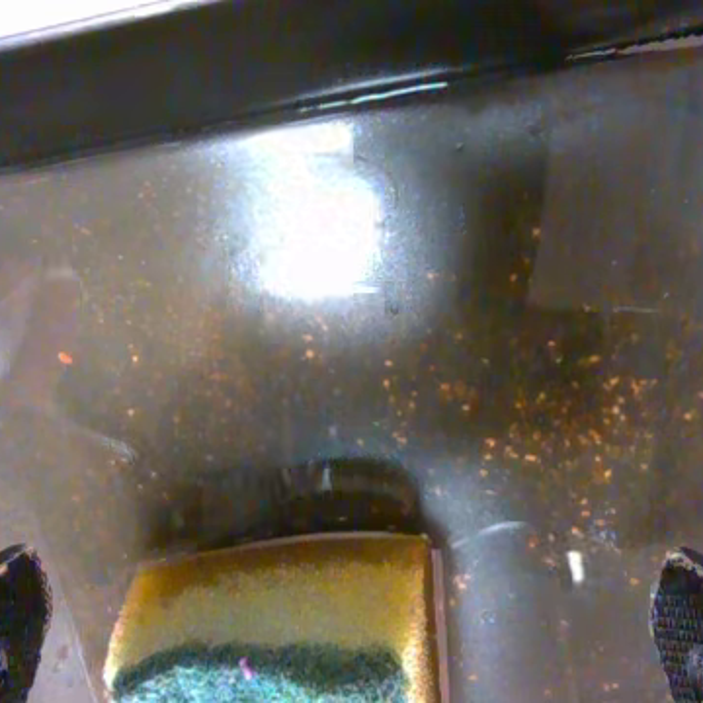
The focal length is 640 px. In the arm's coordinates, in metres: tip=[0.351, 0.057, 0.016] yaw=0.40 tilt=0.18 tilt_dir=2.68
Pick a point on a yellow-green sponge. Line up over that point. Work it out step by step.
Yellow-green sponge: at (278, 623)
Where the gripper would land: (357, 527)
Error right in the picture ~ -0.011 m
Error up in the picture ~ -0.010 m
Picture right, in the arm's axes = (cos(yaw), sin(yaw)) = (cos(0.40), sin(0.40)) = (0.921, 0.389)
Picture up, in the arm's axes = (-sin(yaw), cos(yaw)) = (-0.389, 0.921)
Move = error right * picture right + error up * picture up = -0.011 * (0.921, 0.389) + (-0.010) * (-0.389, 0.921) = (-0.006, -0.013) m
Goal = tip + move = (0.351, 0.057) + (-0.006, -0.013) = (0.345, 0.044) m
Distance to move = sqrt((-0.006)**2 + (-0.013)**2) = 0.014 m
Lined up before the move (within 0.02 m)? 0.014 < 0.02, so yes
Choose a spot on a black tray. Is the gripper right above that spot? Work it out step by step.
Black tray: at (354, 293)
Where the gripper would land: (357, 527)
Error right in the picture ~ -0.002 m
Error up in the picture ~ 0.040 m
Picture right, in the arm's axes = (cos(yaw), sin(yaw)) = (cos(0.40), sin(0.40)) = (0.921, 0.389)
Picture up, in the arm's axes = (-sin(yaw), cos(yaw)) = (-0.389, 0.921)
Move = error right * picture right + error up * picture up = -0.002 * (0.921, 0.389) + 0.040 * (-0.389, 0.921) = (-0.017, 0.036) m
Goal = tip + move = (0.351, 0.057) + (-0.017, 0.036) = (0.334, 0.093) m
Distance to move = sqrt((-0.017)**2 + 0.036**2) = 0.040 m
Lined up (within 0.02 m)? 0.040 >= 0.02, so no
